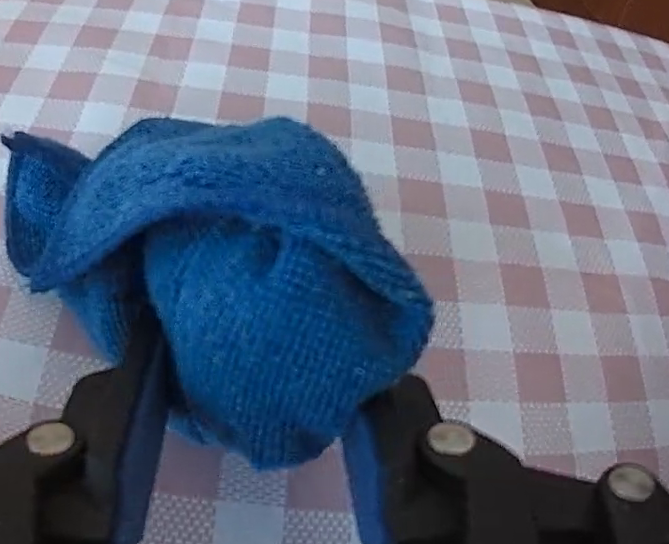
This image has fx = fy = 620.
I want to know how far the worktop seen at <516, 127> is from the camera. (in inches) Answer in JSON.
=> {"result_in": 8.5}
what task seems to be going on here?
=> The gripper seems to be picking up or handling a crumpled cloth over a table.
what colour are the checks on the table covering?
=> They're dusty pink and white.
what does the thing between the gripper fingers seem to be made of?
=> It looks like a soft, fuzzy woven fabric, something like terry or microfibre.
